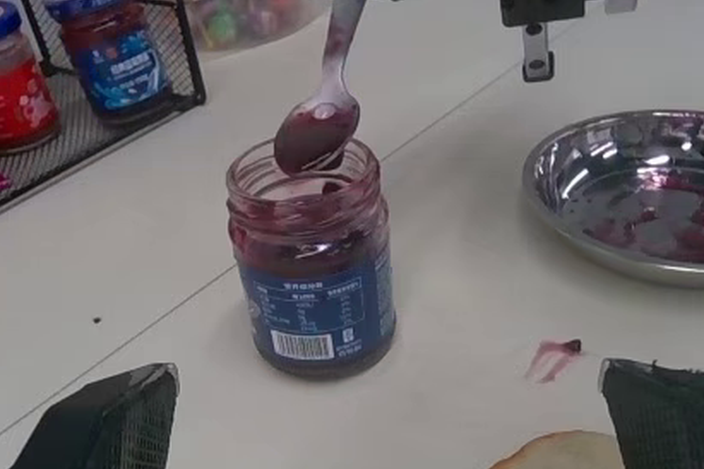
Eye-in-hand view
[INFO] the jar at <307, 231> grasp width: 5 centimetres.
[INFO] less depth (the bowl at <672, 197> vs the jar at <307, 231>): The jar.
[INFO] distance from the spoon at <314, 132> to the jar at <307, 231>: 4 centimetres.
[INFO] the spoon at <314, 132> vs the jam at <105, 35> farther: The jam.
[INFO] the jam at <105, 35> to the bowl at <672, 197> dist: 34 centimetres.
